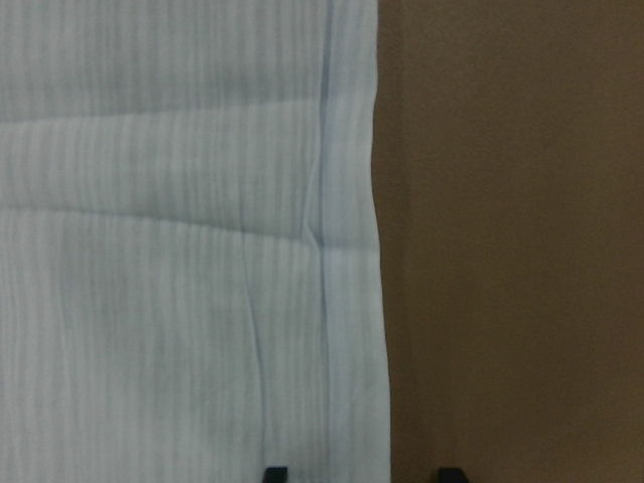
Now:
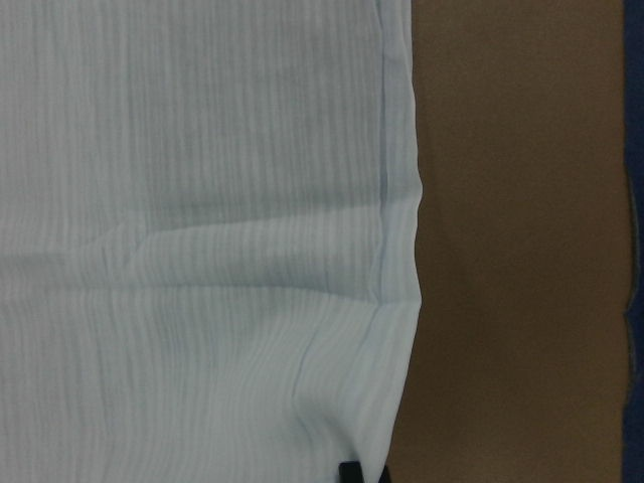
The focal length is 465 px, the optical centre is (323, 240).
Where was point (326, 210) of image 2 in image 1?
[243, 104]
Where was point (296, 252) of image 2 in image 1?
[197, 164]
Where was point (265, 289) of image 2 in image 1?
[148, 217]
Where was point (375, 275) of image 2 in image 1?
[311, 204]
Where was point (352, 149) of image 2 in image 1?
[288, 14]
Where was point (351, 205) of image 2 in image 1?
[280, 99]
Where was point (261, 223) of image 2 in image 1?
[146, 119]
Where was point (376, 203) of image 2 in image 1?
[315, 97]
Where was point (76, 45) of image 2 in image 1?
out of view
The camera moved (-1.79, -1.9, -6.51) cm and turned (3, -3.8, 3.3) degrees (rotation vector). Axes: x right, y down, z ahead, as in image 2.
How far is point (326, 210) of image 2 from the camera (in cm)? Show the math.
Match in image 1: (243, 104)
Lens distortion: small
Corrected for the turn = (243, 104) rotated by (-3, 3.8, -3.3) degrees = (268, 135)
Parallax in y = 135 − 210 = -75 px
Pixels from centre = 135 − 240 = -105 px
Depth = (focal length × move down − pixels from centre × move ahead) ÷ parallax = (465 × (-1.9) − (-105) × (-6.51)) ÷ (-75) = (-883.5 − 683.55) ÷ (-75) = -1567.05 ÷ (-75) = 20.9 cm
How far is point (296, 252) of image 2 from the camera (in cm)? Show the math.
Match in image 1: (197, 164)
Lens distortion: small
Corrected for the turn = (197, 164) rotated by (-3, 3.8, -3.3) degrees = (227, 196)
Parallax in x = 227 − 296 = -69 px
Pixels from centre = 227 − 323 = -96 px
Depth = (focal length × move right − pixels from centre × move ahead) ÷ parallax = (465 × (-1.79) − (-96) × (-6.51)) ÷ (-69) = (-832.35 − 624.96) ÷ (-69) = -1457.31 ÷ (-69) = 21.1 cm
